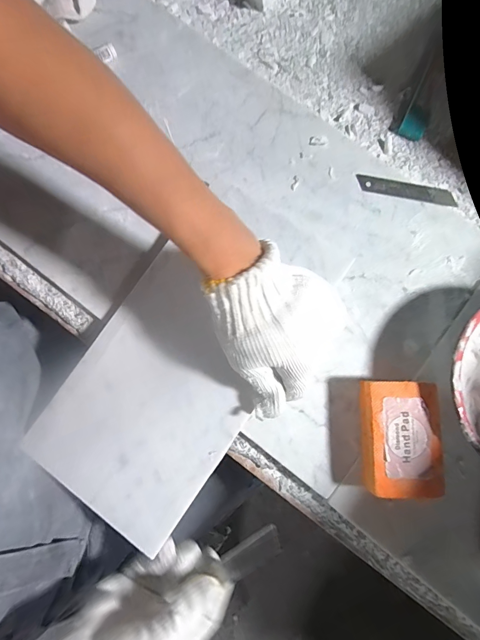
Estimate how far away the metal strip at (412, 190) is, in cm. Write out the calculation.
Opposite edges: (358, 182), (455, 200)
True span ≈ 10.2 cm
Apparent span = sqrt((455 - 358)^2 + (200 - 182)^2) = 99 px
Focal length ≈ 350 px
Distance = focal length * true span / apparent span = 350 * 10.2 / 99 = 36.1 cm
